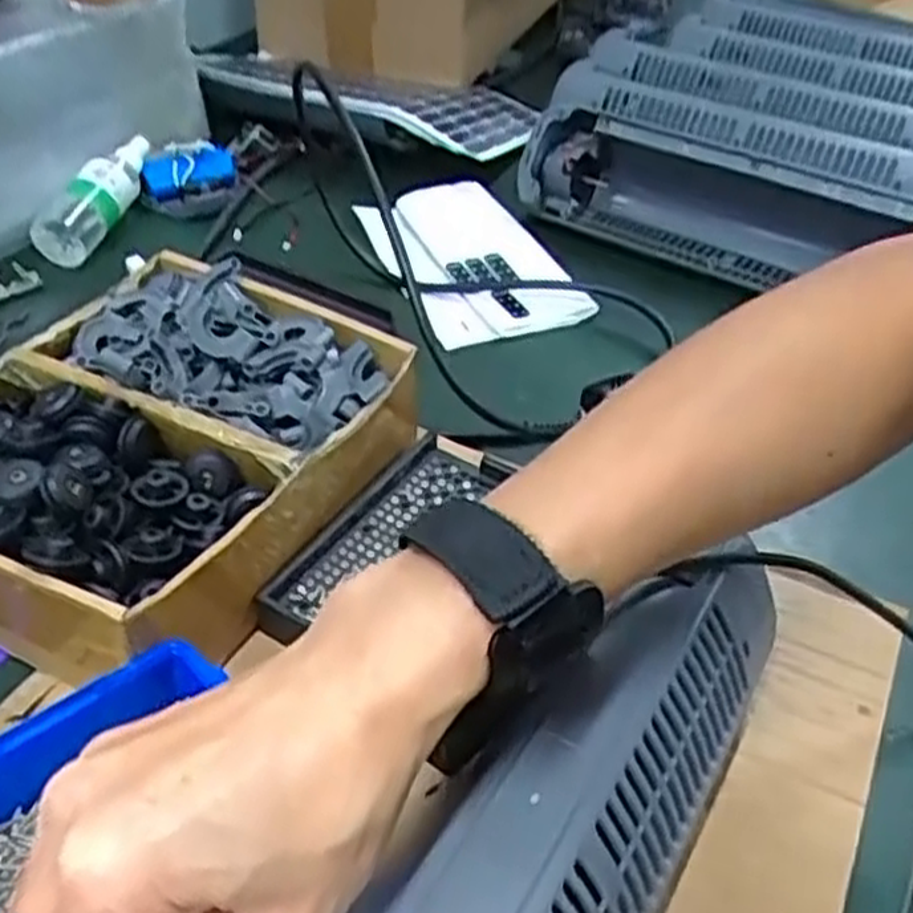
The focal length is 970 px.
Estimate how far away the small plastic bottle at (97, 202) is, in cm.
69.9
